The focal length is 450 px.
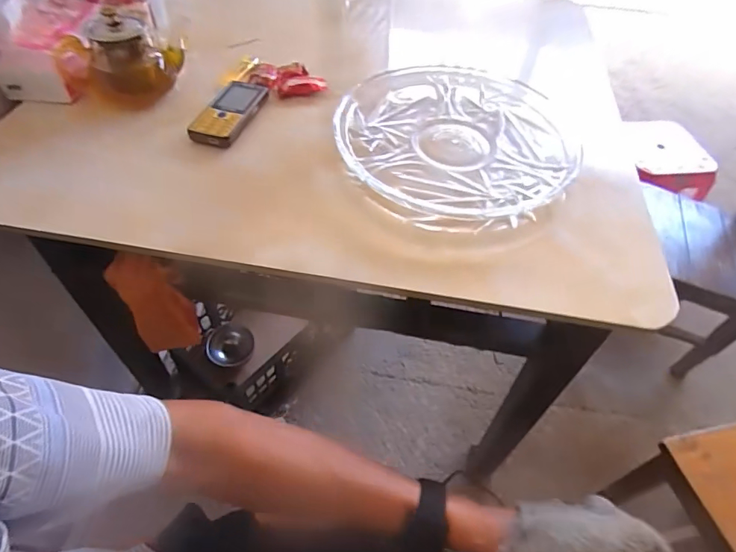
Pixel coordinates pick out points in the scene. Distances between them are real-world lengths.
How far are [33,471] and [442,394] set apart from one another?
0.945 m

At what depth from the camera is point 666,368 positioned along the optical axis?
1.178m

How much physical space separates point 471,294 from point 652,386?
39.34 inches

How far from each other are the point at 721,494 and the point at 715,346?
53.7cm

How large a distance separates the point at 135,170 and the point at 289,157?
179 mm

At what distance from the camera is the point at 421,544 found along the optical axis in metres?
0.420

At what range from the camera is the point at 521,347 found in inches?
24.02

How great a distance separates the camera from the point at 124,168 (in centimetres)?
52.8

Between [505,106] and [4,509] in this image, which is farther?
[505,106]

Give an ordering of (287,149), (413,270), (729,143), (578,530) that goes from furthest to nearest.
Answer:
(729,143), (287,149), (413,270), (578,530)

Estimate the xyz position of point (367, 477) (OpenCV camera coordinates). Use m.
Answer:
(0.000, 0.171, 0.381)

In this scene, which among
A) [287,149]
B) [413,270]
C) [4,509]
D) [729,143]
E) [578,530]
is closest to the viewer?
[4,509]

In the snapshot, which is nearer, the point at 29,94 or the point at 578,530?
the point at 578,530

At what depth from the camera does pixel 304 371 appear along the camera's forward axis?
1.036m

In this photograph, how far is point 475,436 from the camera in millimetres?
1037

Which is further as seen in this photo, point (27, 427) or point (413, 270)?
point (413, 270)

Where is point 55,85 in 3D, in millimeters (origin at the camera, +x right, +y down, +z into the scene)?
(-396, -242, 572)

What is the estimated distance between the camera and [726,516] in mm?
592

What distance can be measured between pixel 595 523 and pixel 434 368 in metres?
0.797

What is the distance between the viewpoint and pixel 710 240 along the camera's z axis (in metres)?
1.067

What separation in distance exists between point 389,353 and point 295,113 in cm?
70.3

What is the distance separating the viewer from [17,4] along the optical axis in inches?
21.27

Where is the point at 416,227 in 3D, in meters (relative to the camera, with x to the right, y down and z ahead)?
(0.052, -0.052, 0.490)
